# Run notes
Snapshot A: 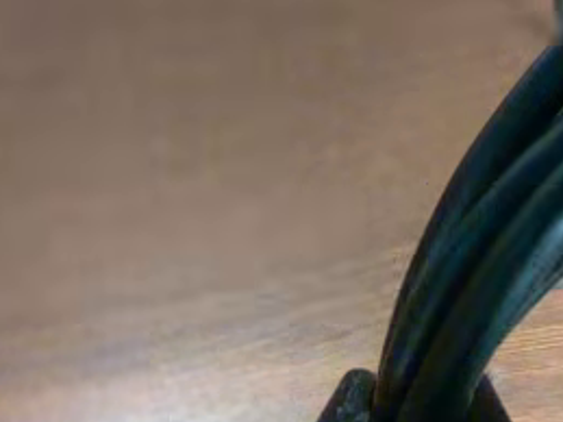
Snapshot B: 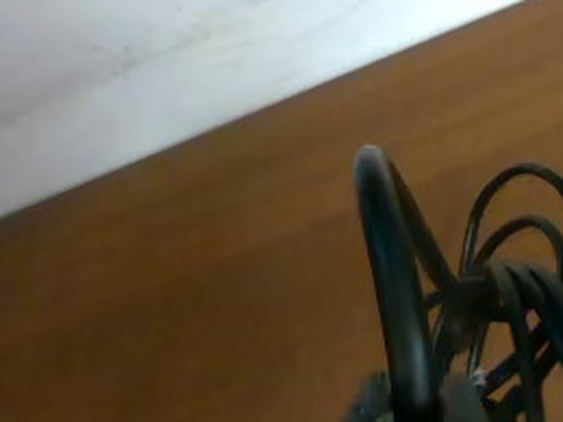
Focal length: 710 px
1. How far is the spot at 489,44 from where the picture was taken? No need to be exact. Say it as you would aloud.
Six hundred sixty-five millimetres
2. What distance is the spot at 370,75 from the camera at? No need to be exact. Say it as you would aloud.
Seven hundred thirteen millimetres
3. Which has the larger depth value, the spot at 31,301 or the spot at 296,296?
The spot at 31,301
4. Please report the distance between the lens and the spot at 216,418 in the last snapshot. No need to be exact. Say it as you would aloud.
Six hundred thirty-three millimetres
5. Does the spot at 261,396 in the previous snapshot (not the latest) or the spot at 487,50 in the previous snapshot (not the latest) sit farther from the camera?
The spot at 261,396 in the previous snapshot (not the latest)
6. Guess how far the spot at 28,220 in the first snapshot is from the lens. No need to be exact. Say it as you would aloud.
Four hundred twenty-seven millimetres
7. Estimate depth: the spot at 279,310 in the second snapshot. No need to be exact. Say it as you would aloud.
Six hundred forty-nine millimetres
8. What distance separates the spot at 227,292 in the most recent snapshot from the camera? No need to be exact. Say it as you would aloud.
Six hundred eighty-one millimetres
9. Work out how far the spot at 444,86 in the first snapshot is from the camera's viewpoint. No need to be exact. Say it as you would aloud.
Three hundred forty-one millimetres
